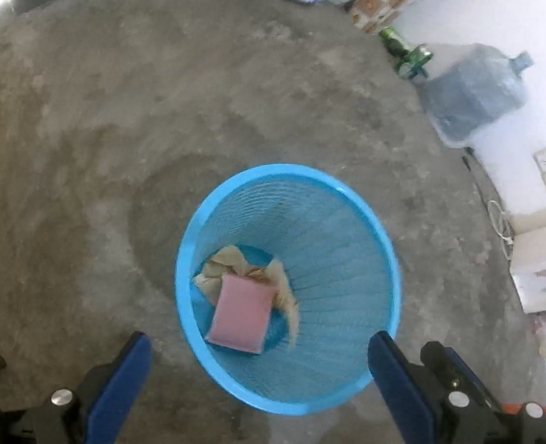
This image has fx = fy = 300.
[request] Compute the depth of the bare concrete floor seen at 109,124 in camera coordinates. No need to be exact. Reply in plain English.
[reply] The bare concrete floor seen at 109,124 sits 45 cm from the camera.
[request] Compute the depth of the spot at 338,130 in camera coordinates. No need to be exact. Reply in plain English.
[reply] The spot at 338,130 sits 67 cm from the camera.
[request] Compute the depth of the spot at 149,110 in camera coordinates. No need to be exact. Reply in plain English.
[reply] The spot at 149,110 sits 49 cm from the camera.
[request] Compute the depth of the spot at 374,299 in camera coordinates. No need to be exact. Reply in plain English.
[reply] The spot at 374,299 sits 33 cm from the camera.
[request] Compute the depth of the spot at 55,246 in camera coordinates. No need to be exact. Reply in plain English.
[reply] The spot at 55,246 sits 35 cm from the camera.
[request] Compute the depth of the spot at 265,374 in camera coordinates. No need to be exact. Reply in plain English.
[reply] The spot at 265,374 sits 35 cm from the camera.
[request] Looking at this photo, what's the depth of the spot at 100,316? No need to be exact. Reply in plain English.
[reply] The spot at 100,316 lies at roughly 35 cm from the camera.
[request] I want to know how far the spot at 21,240 is from the camera. No need to be exact. Reply in plain English.
[reply] The distance from the camera to the spot at 21,240 comes out to 33 cm.
